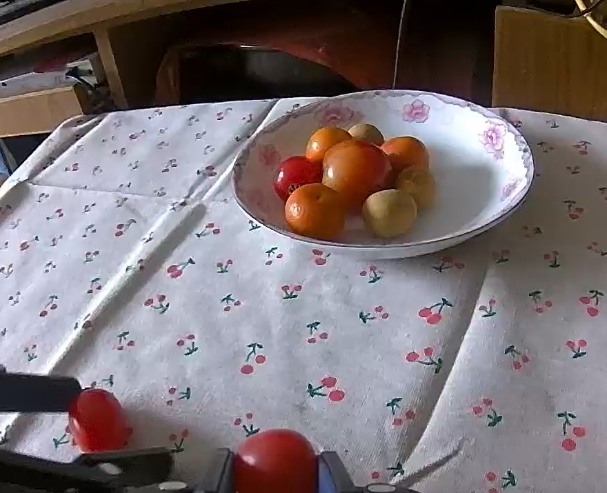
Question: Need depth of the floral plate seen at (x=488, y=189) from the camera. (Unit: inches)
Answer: around 11.6in

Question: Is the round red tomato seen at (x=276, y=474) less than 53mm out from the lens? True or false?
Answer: false

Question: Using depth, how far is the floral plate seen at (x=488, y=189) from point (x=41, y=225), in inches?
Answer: around 13.0in

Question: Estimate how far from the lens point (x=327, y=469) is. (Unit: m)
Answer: around 0.116m

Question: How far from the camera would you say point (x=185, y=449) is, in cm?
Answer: around 20.9cm

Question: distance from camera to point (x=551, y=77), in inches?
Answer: around 14.2in

